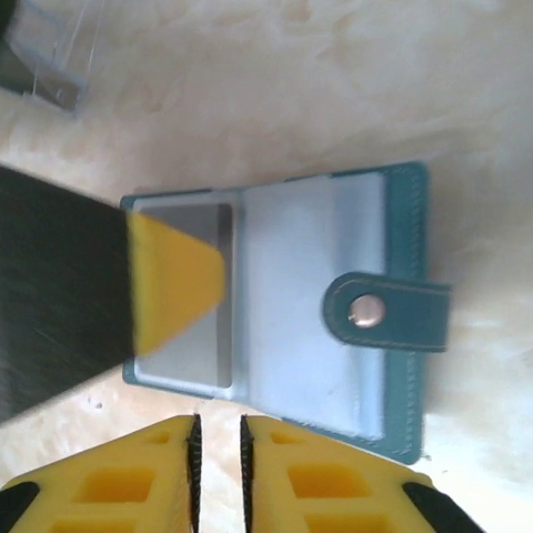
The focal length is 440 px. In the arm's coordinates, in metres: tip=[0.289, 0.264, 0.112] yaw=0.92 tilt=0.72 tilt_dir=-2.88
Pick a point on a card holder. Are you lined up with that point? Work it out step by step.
Card holder: pixel (325, 324)
Where the gripper would land, going straight down: (350, 358)
Offset right in the image ≈ 0.005 m, after correcting for the viewing angle (in raw pixels, the point is left of the landing spot)
Offset up in the image ≈ 0.019 m
Image right, in the arm's axes = (cos(yaw), sin(yaw)) = (cos(0.92), sin(0.92)) = (0.606, 0.796)
Image up, in the arm's axes = (-sin(yaw), cos(yaw)) = (-0.796, 0.606)
Move = offset right * image right + offset up * image up = 0.005 * (0.606, 0.796) + 0.019 * (-0.796, 0.606) = (-0.012, 0.015) m
Target = tip + move = (0.289, 0.264) + (-0.012, 0.015) = (0.277, 0.279) m
Length of the move = sqrt((-0.012)^2 + 0.015^2) = 0.019 m
Lined up (within 0.02 m)? 0.019 < 0.02, so yes
